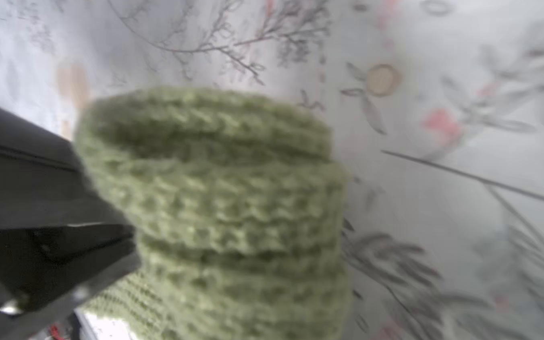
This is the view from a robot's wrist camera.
* **the surface at 456,118 depth value:** 7 cm.
* **Euclidean distance the surface at 276,334 to the surface at 95,247:** 9 cm.
* **the surface at 434,326 camera depth:** 8 cm.
* **range to the surface at 51,108:** 27 cm.
* **depth to the surface at 395,116:** 8 cm.
